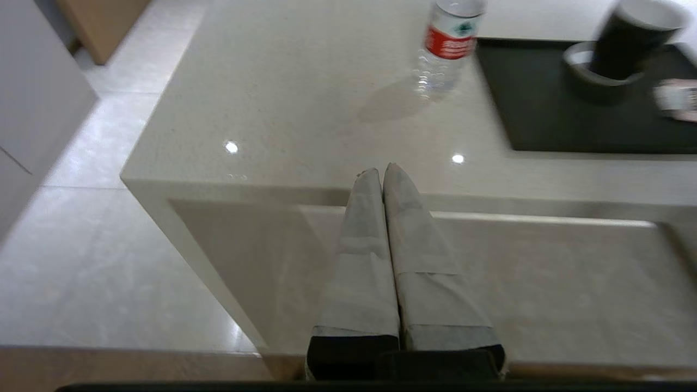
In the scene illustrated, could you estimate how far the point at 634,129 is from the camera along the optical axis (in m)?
0.471

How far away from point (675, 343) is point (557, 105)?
1186mm

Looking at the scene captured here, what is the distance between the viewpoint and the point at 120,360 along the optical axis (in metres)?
1.137

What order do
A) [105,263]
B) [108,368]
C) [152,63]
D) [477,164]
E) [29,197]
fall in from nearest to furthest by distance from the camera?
[477,164] → [108,368] → [105,263] → [29,197] → [152,63]

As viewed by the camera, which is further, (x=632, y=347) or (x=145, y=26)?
(x=145, y=26)

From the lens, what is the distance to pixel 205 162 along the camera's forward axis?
42.3cm

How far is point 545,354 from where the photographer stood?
3.711 ft

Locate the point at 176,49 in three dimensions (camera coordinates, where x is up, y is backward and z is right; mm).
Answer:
(918, -2075, -1010)

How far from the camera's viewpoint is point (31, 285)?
1267mm

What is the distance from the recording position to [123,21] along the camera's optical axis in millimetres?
2198

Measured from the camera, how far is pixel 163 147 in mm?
437

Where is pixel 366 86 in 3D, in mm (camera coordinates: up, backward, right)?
(171, -513, 31)

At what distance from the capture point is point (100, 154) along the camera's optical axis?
1599 millimetres

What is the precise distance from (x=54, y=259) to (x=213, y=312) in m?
0.667

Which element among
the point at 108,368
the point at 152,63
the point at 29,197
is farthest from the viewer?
the point at 152,63

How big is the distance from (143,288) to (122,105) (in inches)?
42.04

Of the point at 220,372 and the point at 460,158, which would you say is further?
the point at 220,372

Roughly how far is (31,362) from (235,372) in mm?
664

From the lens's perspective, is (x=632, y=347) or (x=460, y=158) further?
(x=632, y=347)

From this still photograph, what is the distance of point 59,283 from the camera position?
126.8cm

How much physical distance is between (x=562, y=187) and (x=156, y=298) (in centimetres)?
129.6

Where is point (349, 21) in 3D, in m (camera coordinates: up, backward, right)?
(0.324, -0.619, 0.008)

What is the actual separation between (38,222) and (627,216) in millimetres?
1861
